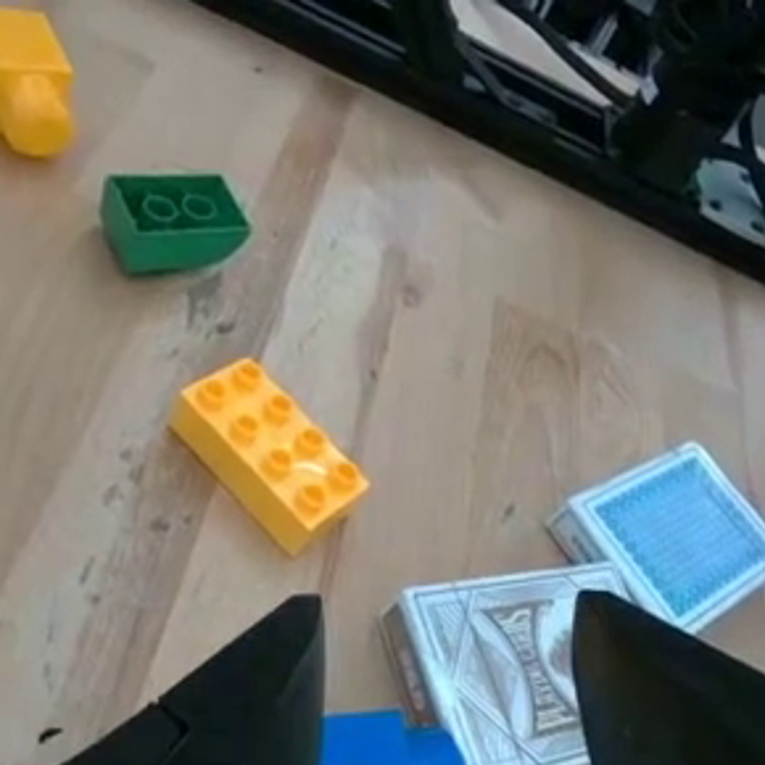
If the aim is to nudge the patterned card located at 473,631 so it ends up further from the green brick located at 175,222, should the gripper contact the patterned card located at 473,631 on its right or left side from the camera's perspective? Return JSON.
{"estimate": "left"}

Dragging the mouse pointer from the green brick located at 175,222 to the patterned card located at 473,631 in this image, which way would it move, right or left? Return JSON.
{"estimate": "right"}

